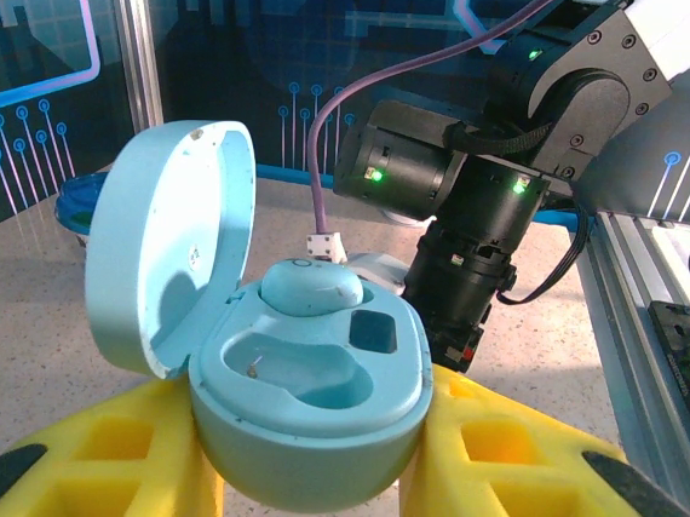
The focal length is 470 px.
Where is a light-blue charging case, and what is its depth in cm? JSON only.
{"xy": [305, 360], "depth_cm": 7.6}
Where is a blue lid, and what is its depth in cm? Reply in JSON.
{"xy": [176, 207], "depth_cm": 8.4}
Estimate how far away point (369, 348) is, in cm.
8.1
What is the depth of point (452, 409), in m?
0.070
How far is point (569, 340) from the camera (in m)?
0.429
